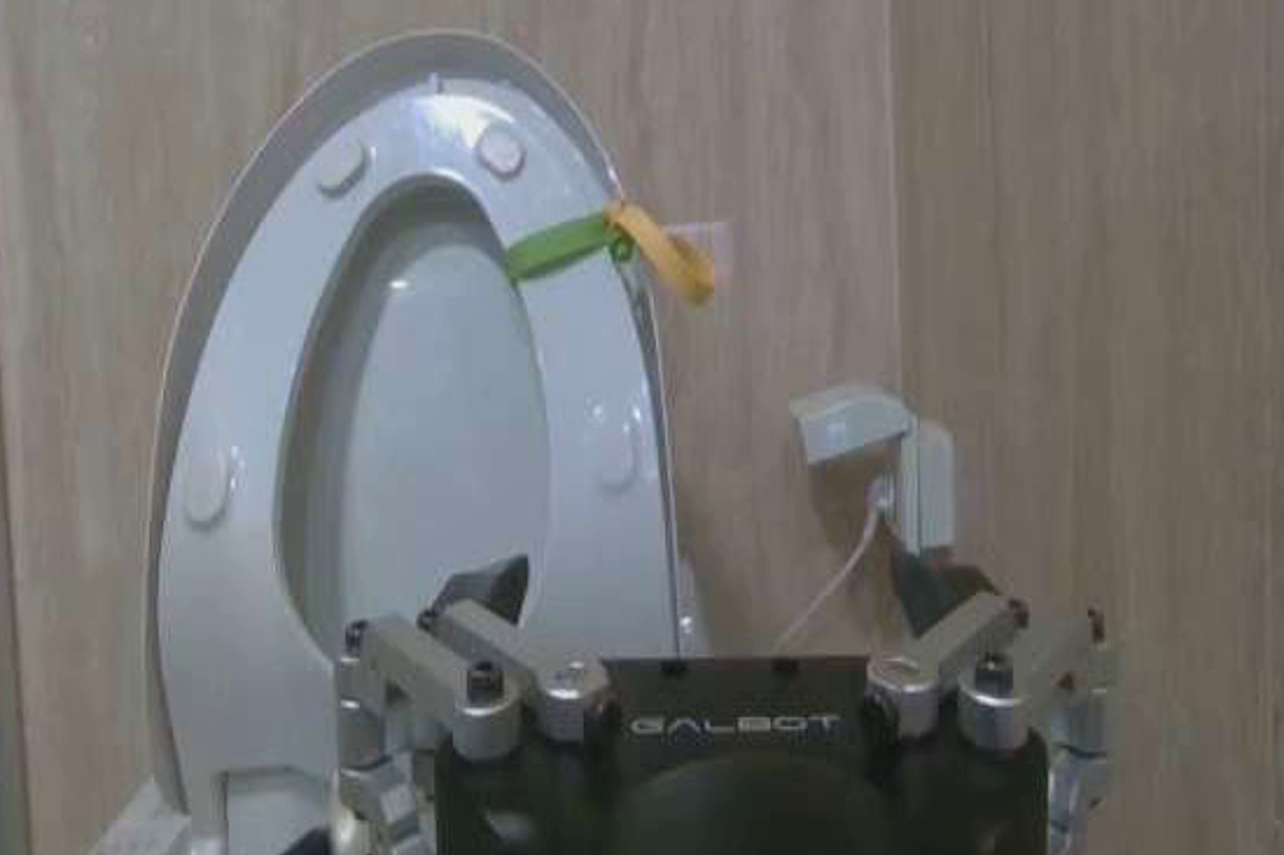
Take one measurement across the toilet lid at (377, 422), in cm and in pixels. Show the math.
Real size ≈ 37.7 cm
Endpoints: (157, 441), (659, 398)
Size in the image = √((659 - 157)² + (441 - 398)²) = 504 px
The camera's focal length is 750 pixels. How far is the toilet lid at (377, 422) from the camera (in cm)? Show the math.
Distance from the camera = focal length × real size / size in the image = 750 × 37.7 / 504 = 56.1 cm
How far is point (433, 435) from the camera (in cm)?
62.3
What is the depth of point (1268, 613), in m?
0.388
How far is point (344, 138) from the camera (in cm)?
62.2
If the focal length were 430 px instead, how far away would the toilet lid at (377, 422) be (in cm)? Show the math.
Distance from the camera = focal length × real size / size in the image = 430 × 37.7 / 504 = 32.2 cm
